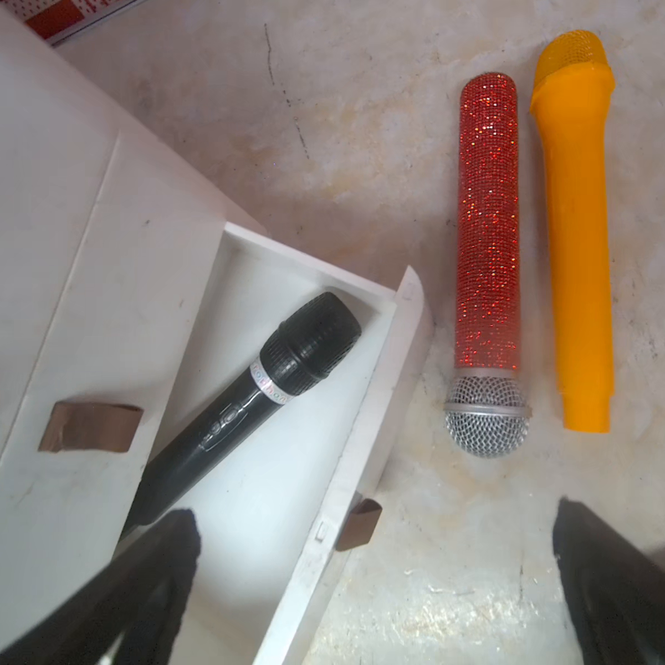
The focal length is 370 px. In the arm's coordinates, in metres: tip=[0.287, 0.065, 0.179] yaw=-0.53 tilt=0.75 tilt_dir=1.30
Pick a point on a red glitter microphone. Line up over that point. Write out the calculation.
Red glitter microphone: at (488, 412)
Going straight down, the gripper lands at: (431, 472)
Offset right in the picture: about 0.036 m
Offset up in the picture: about 0.035 m
Picture right, in the arm's axes = (cos(yaw), sin(yaw)) = (cos(-0.53), sin(-0.53)) = (0.863, -0.506)
Picture up, in the arm's axes = (-sin(yaw), cos(yaw)) = (0.506, 0.863)
Move = offset right * picture right + offset up * picture up = 0.036 * (0.863, -0.506) + 0.035 * (0.506, 0.863) = (0.049, 0.012) m
New position = tip + move = (0.287, 0.065) + (0.049, 0.012) = (0.336, 0.077) m
Distance to move = sqrt(0.049^2 + 0.012^2) = 0.050 m
Lined up already (within 0.02 m)? 0.050 >= 0.02, so no
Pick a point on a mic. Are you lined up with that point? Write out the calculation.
Mic: at (573, 75)
Going straight down, the gripper lands at: (431, 472)
Offset right in the picture: about 0.101 m
Offset up in the picture: about 0.226 m
Picture right, in the arm's axes = (cos(yaw), sin(yaw)) = (cos(-0.53), sin(-0.53)) = (0.863, -0.506)
Picture up, in the arm's axes = (-sin(yaw), cos(yaw)) = (0.506, 0.863)
Move = offset right * picture right + offset up * picture up = 0.101 * (0.863, -0.506) + 0.226 * (0.506, 0.863) = (0.202, 0.144) m
New position = tip + move = (0.287, 0.065) + (0.202, 0.144) = (0.489, 0.209) m
Distance to move = sqrt(0.202^2 + 0.144^2) = 0.248 m
Lined up (within 0.02 m)? 0.248 >= 0.02, so no
